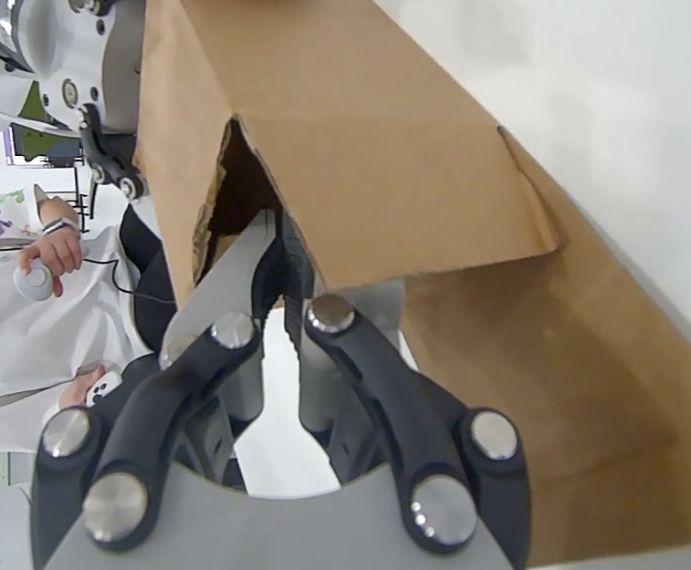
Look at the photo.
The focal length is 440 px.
How far back from the lens is the point at (311,532)?
Answer: Roughly 63 millimeters.
What distance separates the point at (21,340) from the point at (55,98)?
Answer: Roughly 780 millimeters.
depth of the point at (678,540)
Answer: Roughly 106 millimeters.
Does the point at (21,340) appear closer to the camera than the point at (51,454) in this picture? Return a boolean.
Answer: False
Compute the norm of the vector from the point at (51,454) to the point at (311,532).
Answer: Roughly 40 millimeters.
